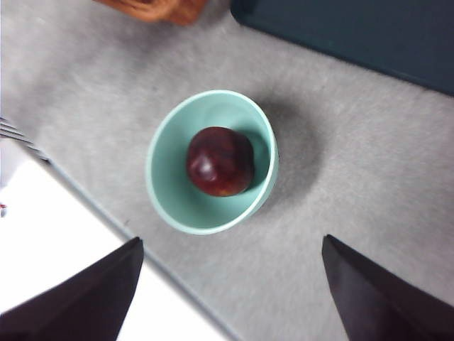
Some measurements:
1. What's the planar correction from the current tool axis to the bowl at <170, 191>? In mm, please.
56 mm to the left, 50 mm down
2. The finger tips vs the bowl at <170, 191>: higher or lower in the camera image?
lower
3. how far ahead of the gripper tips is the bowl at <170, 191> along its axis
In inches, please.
6.1 in
